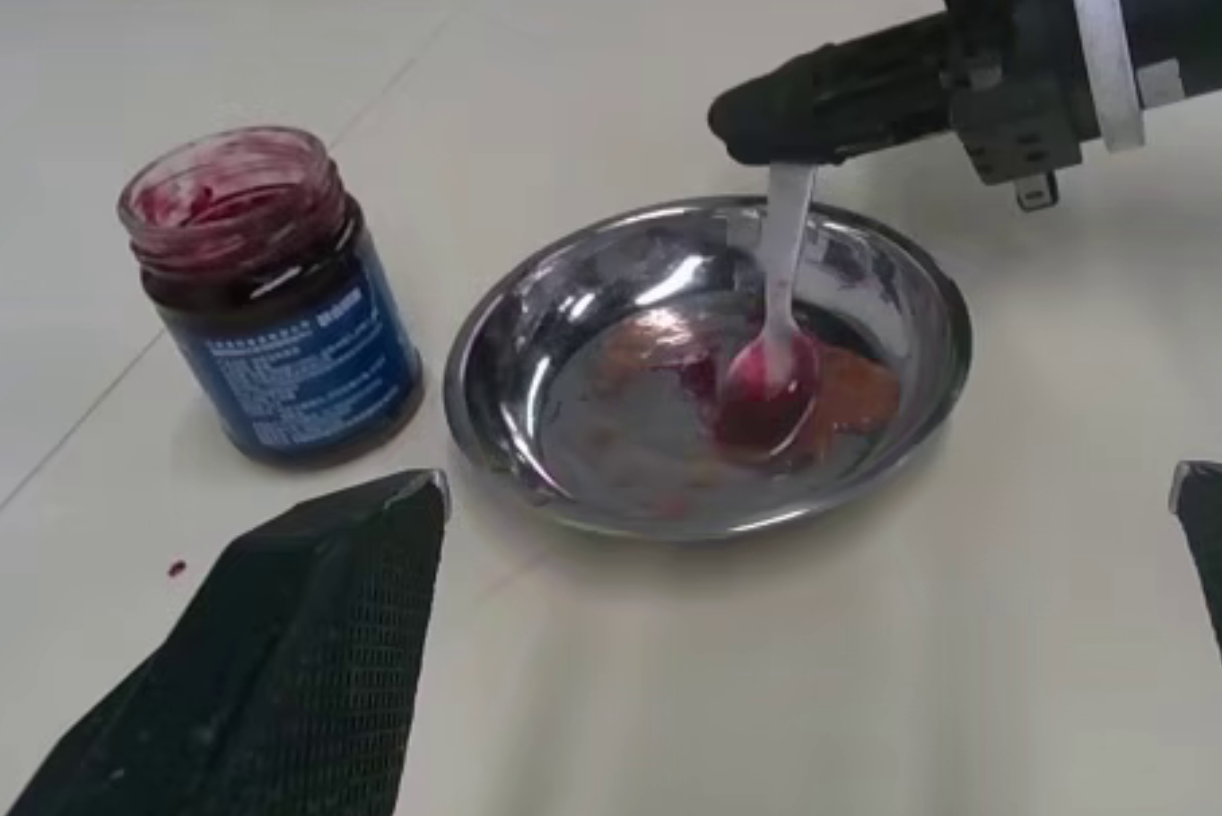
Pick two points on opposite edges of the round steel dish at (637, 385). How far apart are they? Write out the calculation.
Actual size ≈ 13.7 cm
Edges: (454, 431), (963, 304)
Size in pixels = √((963 - 454)² + (431 - 304)²) = 525 px
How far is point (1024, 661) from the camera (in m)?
0.233
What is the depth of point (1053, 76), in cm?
26.0
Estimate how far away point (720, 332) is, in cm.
32.0
